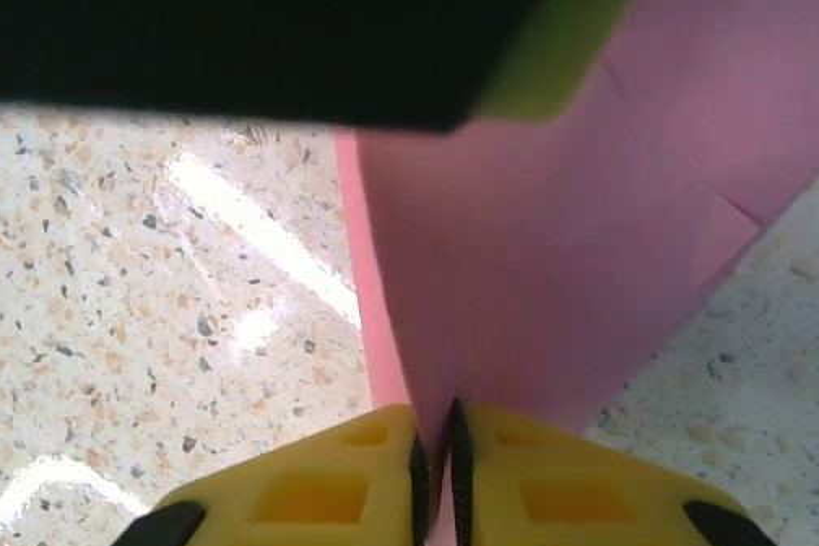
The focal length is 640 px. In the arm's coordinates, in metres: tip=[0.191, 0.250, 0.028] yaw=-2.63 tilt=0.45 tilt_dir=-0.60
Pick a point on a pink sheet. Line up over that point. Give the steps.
Pink sheet: at (532, 257)
Spot straight below the gripper: (455, 406)
Offset right in the picture ≈ 0.013 m
Offset up in the picture ≈ 0.025 m
Picture right, in the arm's axes = (cos(yaw), sin(yaw)) = (cos(-2.63), sin(-2.63)) = (-0.872, -0.490)
Picture up, in the arm's axes = (-sin(yaw), cos(yaw)) = (0.490, -0.872)
Move = offset right × picture right + offset up × picture up = 0.013 × (-0.872, -0.490) + 0.025 × (0.490, -0.872) = (0.001, -0.028) m
Target = tip + move = (0.191, 0.250) + (0.001, -0.028) = (0.192, 0.222) m
Distance to move = √(0.001² + (-0.028)²) = 0.028 m
Already lined up (within 0.02 m)? 0.028 ≥ 0.02, so no
